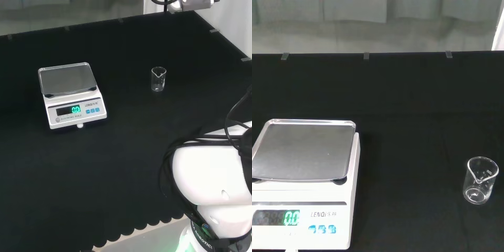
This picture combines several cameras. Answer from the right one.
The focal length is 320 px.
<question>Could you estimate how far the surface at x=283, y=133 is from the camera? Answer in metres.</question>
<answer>About 0.648 metres</answer>
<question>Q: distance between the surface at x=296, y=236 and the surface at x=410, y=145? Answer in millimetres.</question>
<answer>About 316 millimetres</answer>
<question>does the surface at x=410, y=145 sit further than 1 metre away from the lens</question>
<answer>No</answer>
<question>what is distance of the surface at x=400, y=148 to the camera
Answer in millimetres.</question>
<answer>About 716 millimetres</answer>
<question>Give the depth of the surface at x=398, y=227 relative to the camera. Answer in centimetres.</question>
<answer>About 56.6 centimetres</answer>
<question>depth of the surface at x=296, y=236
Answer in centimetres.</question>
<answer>About 52.5 centimetres</answer>
